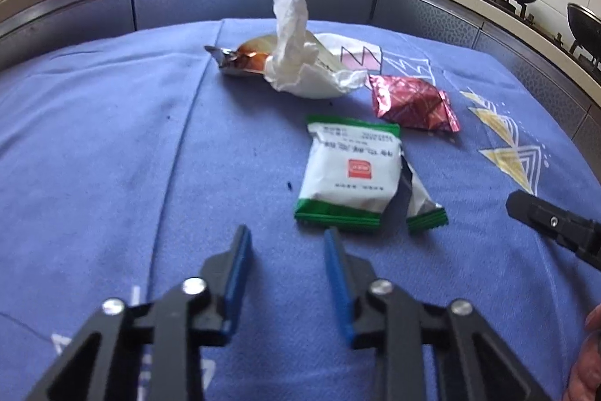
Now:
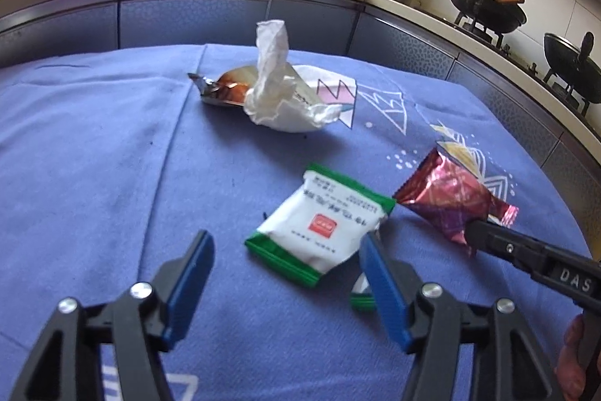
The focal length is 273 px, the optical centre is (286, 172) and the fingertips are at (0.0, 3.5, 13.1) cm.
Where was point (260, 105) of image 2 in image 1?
[281, 71]
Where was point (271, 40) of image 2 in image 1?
[289, 5]
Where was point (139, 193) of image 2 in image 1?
[156, 168]
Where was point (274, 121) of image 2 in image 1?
[296, 86]
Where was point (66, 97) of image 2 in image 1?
[81, 82]
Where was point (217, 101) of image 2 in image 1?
[236, 70]
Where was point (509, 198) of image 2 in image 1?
[543, 169]
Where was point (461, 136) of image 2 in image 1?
[491, 104]
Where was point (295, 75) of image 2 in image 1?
[317, 42]
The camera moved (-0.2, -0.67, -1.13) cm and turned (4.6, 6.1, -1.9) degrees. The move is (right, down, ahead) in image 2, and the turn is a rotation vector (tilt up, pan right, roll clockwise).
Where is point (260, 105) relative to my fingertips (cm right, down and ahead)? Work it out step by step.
Same point in image 1: (281, 71)
Lens distortion: too large to triangulate
Estimated depth ≈ 19.9 cm
Right of the camera = (x - centre x) * depth / focal length = (260 - 286) * 19.9 / 273 = -1.9 cm
Down from the camera = (y - centre y) * depth / focal length = (105 - 172) * 19.9 / 273 = -4.9 cm
Offset = (right, down, depth) - fingertips = (-1.9, -4.9, 19.9) - (0.0, 3.5, 13.1) = (-1.9, -8.4, 6.8) cm
Would the fingertips close on that exact spot? no
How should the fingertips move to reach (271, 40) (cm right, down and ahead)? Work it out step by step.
Same point in image 1: (289, 5)
Lens distortion: too large to triangulate
Estimated depth ≈ 19.7 cm
Right of the camera ≈ -1.1 cm
Down from the camera ≈ -10.4 cm
Offset = (right, down, depth) - fingertips = (-1.1, -10.4, 19.7) - (0.0, 3.5, 13.1) = (-1.1, -13.9, 6.6) cm
Would the fingertips close on that exact spot? no
